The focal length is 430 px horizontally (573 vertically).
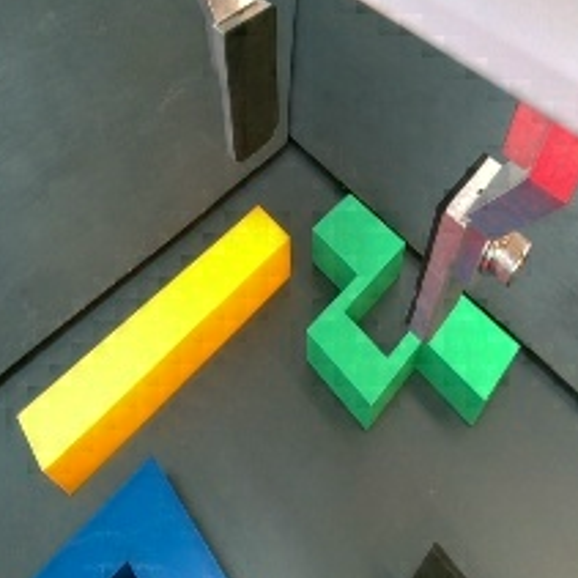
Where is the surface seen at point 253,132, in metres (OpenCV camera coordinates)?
(-0.014, -0.046, 0.169)

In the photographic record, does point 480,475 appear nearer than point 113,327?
Yes

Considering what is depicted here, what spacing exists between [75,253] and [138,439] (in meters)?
0.12

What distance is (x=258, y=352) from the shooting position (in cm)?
32.9

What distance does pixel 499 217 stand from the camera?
0.10m

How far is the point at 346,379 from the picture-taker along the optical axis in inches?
11.26

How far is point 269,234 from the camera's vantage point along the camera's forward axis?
1.098ft

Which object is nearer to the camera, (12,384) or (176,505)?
(176,505)

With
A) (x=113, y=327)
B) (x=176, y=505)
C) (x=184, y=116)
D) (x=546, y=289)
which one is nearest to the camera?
(x=176, y=505)

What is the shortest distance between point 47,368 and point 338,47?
32.4 centimetres

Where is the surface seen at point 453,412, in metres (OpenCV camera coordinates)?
(0.118, 0.066, 0.300)

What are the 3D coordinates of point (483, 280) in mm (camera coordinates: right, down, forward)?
(155, -5, 336)

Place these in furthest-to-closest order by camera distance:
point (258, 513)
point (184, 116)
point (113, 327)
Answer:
1. point (184, 116)
2. point (113, 327)
3. point (258, 513)

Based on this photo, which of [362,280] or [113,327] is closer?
[362,280]

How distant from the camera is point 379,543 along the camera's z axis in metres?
0.26

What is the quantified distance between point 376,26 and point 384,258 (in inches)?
6.61

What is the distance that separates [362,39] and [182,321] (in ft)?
0.83

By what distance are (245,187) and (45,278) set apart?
180 mm

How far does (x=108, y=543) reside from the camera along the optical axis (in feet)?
0.79

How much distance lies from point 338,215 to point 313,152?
0.09 m

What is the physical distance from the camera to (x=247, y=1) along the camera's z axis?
0.474ft

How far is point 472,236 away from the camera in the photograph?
0.350ft

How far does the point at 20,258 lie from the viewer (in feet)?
1.06
